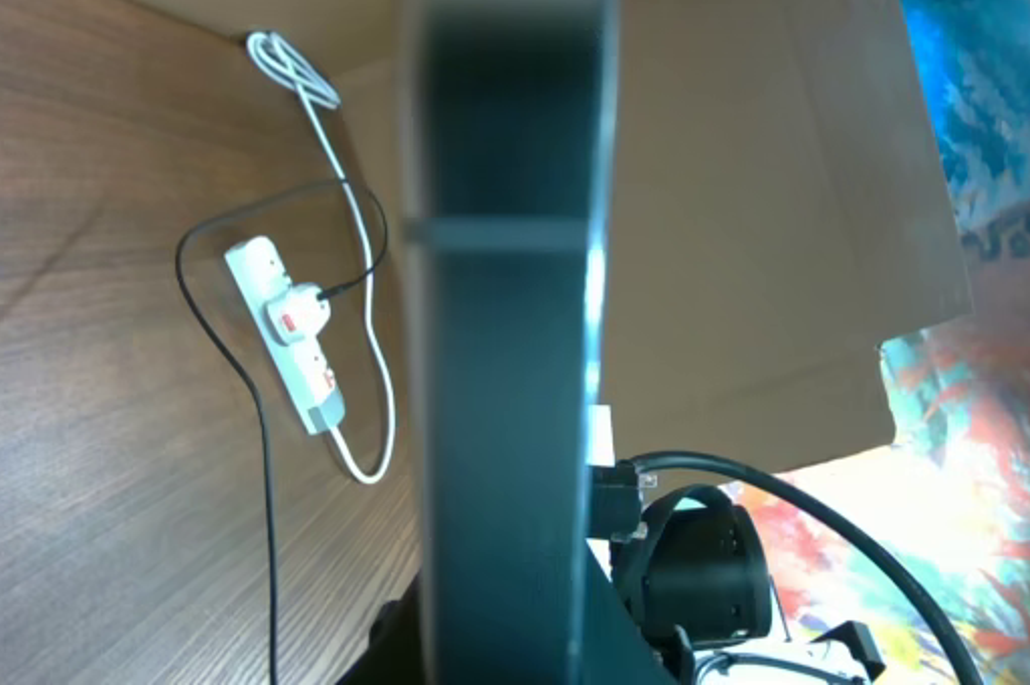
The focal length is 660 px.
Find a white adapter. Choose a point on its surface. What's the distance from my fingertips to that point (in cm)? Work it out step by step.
Where the fingertips would meet: at (514, 555), depth ≈ 9.5 cm
White adapter: at (289, 311), depth ≈ 61.7 cm
Forward = object depth − fingertip depth = 61.7 − 9.5 = 52.2 cm
Right of the fingertips ≈ -21.8 cm
Down from the fingertips ≈ -4.6 cm
Total distance = √(forward² + right² + down²) = √(52.2² + (-21.8)² + (-4.6)²) = 56.8 cm
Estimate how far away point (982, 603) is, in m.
2.483
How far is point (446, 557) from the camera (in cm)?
5.8
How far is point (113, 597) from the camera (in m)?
0.406
